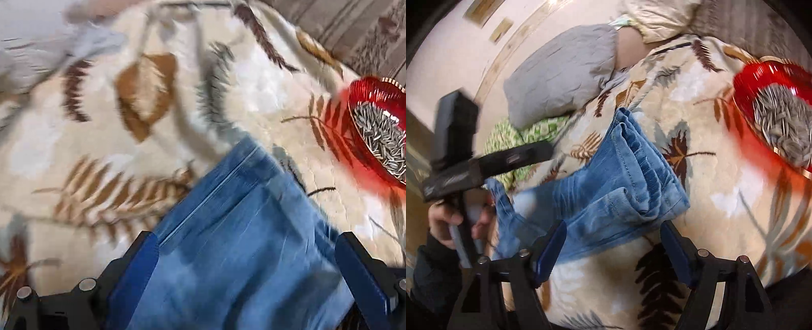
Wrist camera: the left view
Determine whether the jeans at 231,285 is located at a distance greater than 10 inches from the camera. No.
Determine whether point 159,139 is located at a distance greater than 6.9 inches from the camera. Yes.
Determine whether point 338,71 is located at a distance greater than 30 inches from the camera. No.
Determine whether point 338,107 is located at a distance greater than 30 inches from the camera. No.
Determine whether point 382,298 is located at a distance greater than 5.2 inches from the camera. No.
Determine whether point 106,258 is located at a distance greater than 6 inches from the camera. Yes.
